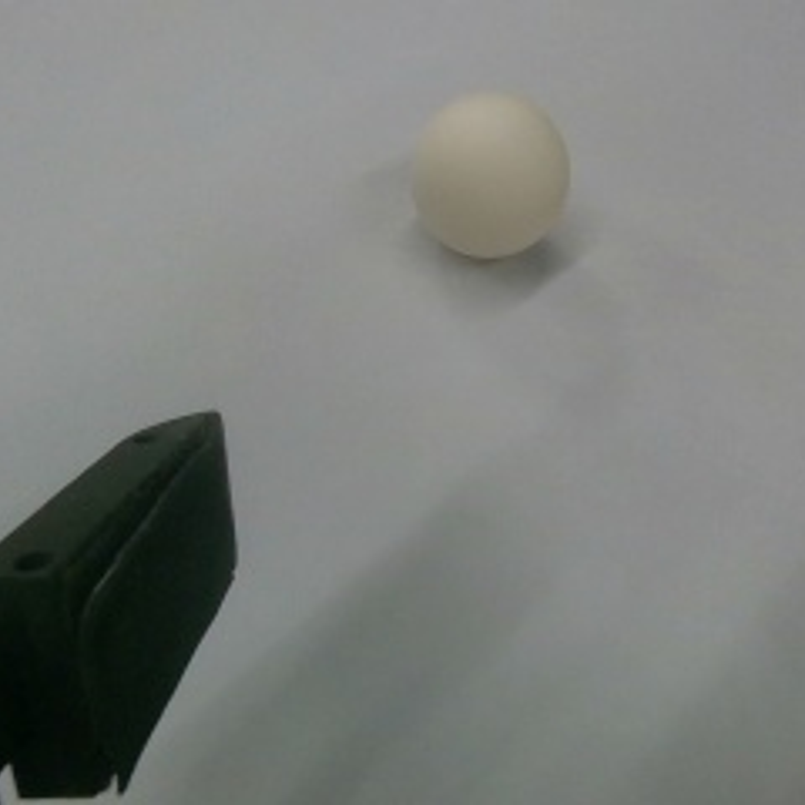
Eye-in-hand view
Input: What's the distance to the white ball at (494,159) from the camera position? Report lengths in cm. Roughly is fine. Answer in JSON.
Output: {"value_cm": 16}
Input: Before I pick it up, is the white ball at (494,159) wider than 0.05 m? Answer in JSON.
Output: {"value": false}
